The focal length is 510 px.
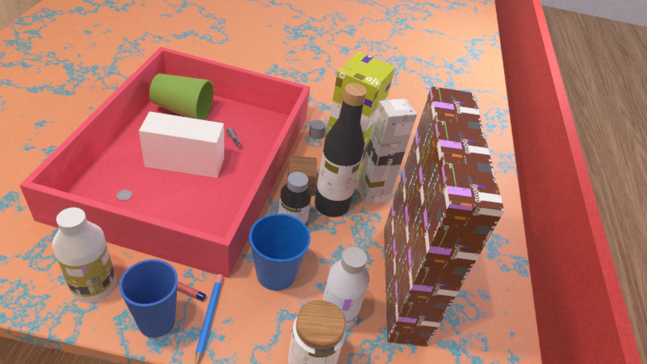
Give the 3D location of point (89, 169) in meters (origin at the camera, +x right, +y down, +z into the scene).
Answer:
(-0.379, -0.020, 0.834)

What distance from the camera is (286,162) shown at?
91.2cm

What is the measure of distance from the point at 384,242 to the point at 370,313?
13.2 centimetres

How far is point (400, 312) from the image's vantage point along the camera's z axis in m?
0.630

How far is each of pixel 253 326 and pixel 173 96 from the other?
0.447 m

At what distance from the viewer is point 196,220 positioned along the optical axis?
788 mm

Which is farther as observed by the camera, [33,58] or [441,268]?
[33,58]

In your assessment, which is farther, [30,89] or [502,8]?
[502,8]

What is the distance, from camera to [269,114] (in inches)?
39.27

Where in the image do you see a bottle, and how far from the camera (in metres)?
[295, 197], 0.746 metres

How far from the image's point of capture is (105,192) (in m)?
0.803

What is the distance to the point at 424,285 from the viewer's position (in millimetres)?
587

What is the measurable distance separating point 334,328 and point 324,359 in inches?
1.59

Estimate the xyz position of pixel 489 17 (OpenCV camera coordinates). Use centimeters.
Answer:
(47.8, -47.2, 145.1)

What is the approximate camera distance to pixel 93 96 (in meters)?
0.971

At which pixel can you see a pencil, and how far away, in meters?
(208,319), 0.666 meters

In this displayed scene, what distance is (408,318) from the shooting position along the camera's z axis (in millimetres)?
638

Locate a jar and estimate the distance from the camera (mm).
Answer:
[317, 340], 565 mm

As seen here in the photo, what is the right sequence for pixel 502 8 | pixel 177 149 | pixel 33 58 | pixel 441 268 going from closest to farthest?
pixel 441 268, pixel 177 149, pixel 33 58, pixel 502 8

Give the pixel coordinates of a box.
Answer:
(438, 216)

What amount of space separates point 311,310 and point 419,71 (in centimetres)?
76.6
